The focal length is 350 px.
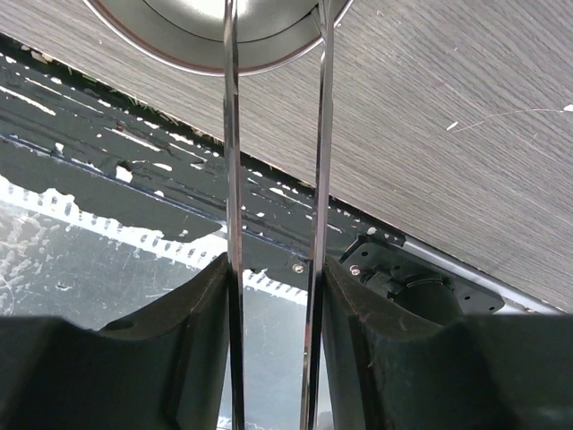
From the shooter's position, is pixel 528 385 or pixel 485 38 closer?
pixel 528 385

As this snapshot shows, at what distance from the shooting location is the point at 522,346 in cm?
3.2

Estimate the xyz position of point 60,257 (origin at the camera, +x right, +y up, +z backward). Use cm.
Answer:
(-21.0, -3.6, -33.0)

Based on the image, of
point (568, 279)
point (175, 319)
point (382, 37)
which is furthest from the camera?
point (568, 279)

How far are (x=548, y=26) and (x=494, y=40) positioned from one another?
30 mm

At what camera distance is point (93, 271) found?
0.34 meters

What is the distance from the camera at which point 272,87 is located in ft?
0.77

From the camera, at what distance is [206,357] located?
0.09 m

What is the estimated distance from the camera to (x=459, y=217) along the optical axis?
1.021 ft

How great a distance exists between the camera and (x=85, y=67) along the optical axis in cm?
22.2

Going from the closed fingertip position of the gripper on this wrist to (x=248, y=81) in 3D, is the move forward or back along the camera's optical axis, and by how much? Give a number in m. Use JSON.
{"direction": "forward", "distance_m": 0.081}

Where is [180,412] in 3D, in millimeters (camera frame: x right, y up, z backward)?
(-21, -40, -72)

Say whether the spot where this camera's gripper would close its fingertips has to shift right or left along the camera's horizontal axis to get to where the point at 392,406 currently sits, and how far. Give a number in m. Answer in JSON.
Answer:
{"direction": "right", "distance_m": 0.021}

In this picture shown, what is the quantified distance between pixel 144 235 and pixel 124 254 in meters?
0.04

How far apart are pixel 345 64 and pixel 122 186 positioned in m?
0.19

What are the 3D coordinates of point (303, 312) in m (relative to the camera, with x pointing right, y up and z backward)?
(0.024, -0.105, -0.395)

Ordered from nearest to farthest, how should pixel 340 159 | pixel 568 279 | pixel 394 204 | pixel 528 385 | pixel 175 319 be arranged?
pixel 528 385 < pixel 175 319 < pixel 340 159 < pixel 394 204 < pixel 568 279

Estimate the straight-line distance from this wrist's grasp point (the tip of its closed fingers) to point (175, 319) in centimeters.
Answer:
7.4

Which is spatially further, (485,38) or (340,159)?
(340,159)

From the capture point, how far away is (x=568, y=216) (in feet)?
1.03

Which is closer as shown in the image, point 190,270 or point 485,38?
point 485,38

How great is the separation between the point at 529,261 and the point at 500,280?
36 millimetres

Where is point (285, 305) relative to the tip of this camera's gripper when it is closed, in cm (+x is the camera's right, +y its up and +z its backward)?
(0.6, -7.6, -23.7)

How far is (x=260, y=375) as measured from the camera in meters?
0.49

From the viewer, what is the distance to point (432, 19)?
0.683ft
